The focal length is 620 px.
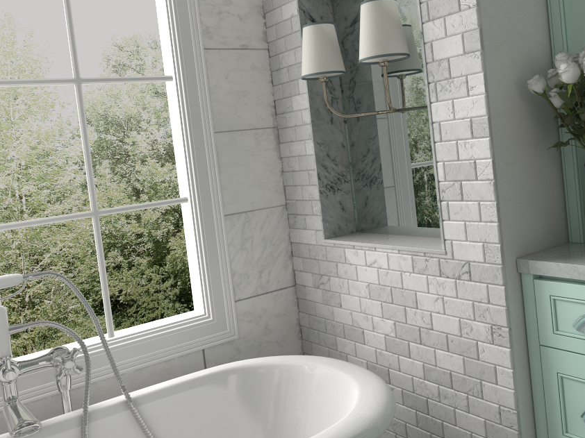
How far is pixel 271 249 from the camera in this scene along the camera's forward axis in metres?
2.86

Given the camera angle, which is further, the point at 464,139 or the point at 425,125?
the point at 425,125

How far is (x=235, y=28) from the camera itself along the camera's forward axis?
2723mm

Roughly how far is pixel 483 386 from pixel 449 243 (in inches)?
19.0

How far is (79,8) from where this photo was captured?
7279mm

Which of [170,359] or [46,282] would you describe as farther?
[46,282]

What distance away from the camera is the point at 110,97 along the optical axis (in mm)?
7519

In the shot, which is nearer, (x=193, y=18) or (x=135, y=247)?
(x=193, y=18)

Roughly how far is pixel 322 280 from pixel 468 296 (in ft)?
2.73

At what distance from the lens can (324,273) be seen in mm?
2728

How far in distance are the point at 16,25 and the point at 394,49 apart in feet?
20.2

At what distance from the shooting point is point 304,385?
235 centimetres

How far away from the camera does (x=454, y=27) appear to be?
190 cm

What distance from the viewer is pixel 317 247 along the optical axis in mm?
2741

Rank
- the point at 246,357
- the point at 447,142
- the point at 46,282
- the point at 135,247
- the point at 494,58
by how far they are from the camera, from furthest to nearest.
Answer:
the point at 135,247 > the point at 46,282 > the point at 246,357 > the point at 447,142 > the point at 494,58

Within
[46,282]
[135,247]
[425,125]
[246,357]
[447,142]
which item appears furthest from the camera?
[135,247]

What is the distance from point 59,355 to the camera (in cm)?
211

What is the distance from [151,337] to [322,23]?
1.43m

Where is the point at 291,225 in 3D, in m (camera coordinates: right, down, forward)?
(0.00, 0.03, 2.89)

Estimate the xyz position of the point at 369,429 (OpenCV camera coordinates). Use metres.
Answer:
(0.22, 0.60, 1.81)

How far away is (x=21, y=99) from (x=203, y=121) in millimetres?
5161

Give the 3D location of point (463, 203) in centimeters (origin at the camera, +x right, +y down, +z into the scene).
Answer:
(56, -5, 200)

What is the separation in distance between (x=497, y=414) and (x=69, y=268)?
6.24 m
